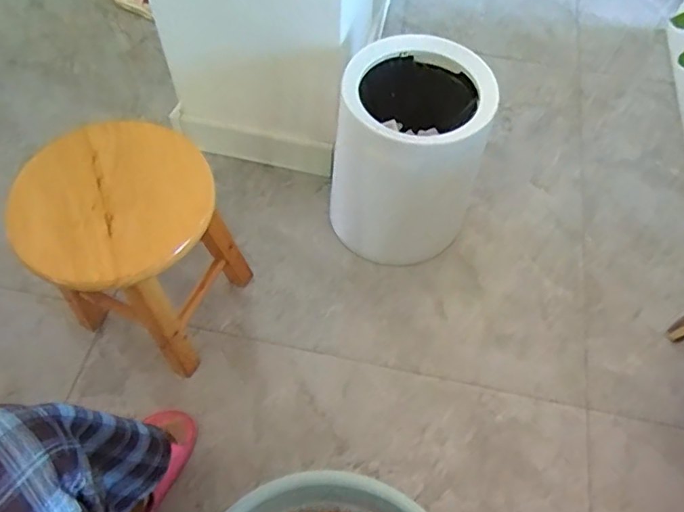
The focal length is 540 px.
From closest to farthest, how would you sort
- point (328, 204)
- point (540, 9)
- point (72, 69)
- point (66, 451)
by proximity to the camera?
point (66, 451)
point (328, 204)
point (72, 69)
point (540, 9)

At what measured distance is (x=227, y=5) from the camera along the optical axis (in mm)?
889

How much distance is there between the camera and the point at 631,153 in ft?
3.679

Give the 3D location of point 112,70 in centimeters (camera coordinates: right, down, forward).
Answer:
(-49.6, -40.1, 116.7)

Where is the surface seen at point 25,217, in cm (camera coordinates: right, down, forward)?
(-39.2, -4.8, 66.5)

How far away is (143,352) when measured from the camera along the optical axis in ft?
2.965

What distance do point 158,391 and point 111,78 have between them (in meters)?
0.701

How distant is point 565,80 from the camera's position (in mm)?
1227

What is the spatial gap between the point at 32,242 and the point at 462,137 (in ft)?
1.849

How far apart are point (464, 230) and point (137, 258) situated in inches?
23.70

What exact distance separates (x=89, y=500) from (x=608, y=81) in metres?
1.280

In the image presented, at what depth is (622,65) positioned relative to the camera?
4.135 ft

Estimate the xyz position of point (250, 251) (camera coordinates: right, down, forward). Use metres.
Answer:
(-0.163, -0.007, 0.966)

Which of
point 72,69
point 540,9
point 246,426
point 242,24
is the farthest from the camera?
point 540,9

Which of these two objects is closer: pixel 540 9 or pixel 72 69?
pixel 72 69

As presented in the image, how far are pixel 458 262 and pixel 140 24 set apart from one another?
916 mm

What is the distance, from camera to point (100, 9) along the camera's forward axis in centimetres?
132.7

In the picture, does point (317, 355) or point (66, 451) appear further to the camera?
point (317, 355)

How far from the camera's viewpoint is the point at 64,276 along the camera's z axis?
634 mm

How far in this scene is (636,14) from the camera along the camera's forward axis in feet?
4.325

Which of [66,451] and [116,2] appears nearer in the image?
[66,451]

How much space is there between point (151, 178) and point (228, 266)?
25.5cm

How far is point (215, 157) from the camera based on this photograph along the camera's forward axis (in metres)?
1.069
